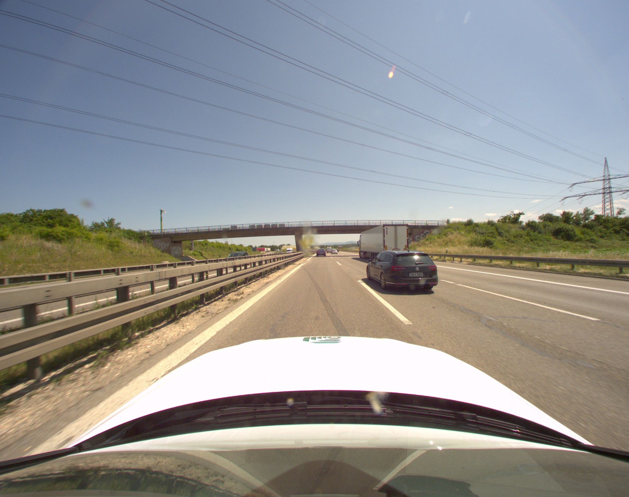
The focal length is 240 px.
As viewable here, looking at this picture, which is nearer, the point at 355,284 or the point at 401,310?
the point at 401,310

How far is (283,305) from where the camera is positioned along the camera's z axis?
6.64 meters

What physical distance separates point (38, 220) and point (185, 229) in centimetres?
3747

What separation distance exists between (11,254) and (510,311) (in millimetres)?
39587

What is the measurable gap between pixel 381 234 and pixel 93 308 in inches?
899

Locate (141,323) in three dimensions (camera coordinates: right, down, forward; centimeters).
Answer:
(-326, 138, 433)

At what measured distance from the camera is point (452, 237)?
3931cm

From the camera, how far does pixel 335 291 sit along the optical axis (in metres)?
8.72

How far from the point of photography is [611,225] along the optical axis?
50642 mm

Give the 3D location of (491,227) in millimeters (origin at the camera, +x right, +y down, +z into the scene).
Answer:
(30815, -3365, 42141)

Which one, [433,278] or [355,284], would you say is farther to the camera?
[355,284]

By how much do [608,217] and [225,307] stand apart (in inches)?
3082

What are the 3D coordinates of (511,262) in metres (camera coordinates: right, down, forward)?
(13.65, 1.05, 16.65)

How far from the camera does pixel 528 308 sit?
5801mm

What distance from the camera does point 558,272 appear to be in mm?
12644

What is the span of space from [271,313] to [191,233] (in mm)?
50329

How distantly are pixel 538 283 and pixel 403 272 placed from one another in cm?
739

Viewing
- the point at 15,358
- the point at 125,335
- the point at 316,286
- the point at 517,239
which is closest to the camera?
the point at 15,358

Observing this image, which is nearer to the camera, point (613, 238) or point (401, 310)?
point (401, 310)

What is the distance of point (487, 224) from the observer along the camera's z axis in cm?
4571

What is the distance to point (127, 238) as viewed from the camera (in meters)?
44.2

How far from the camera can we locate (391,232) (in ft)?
75.8

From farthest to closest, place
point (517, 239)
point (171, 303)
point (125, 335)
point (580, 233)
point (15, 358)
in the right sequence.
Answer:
point (580, 233) > point (517, 239) > point (171, 303) > point (125, 335) > point (15, 358)
